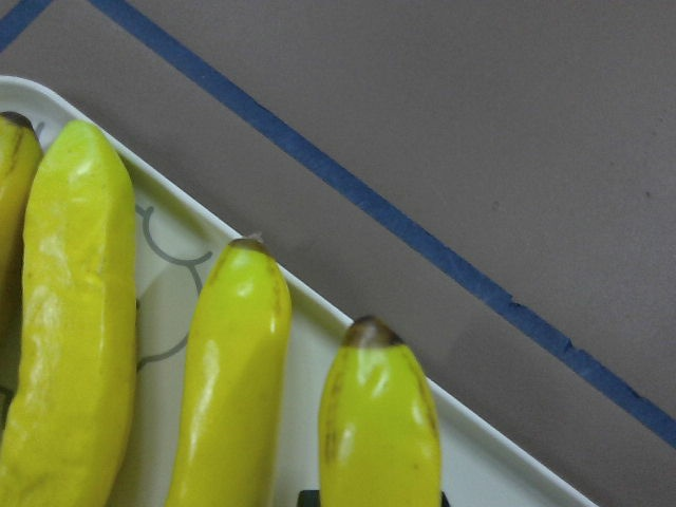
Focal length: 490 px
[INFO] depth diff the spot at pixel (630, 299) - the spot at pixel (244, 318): 50 millimetres
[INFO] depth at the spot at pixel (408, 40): 217 millimetres
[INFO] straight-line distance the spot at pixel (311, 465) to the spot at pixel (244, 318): 68 millimetres
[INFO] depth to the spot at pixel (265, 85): 208 millimetres
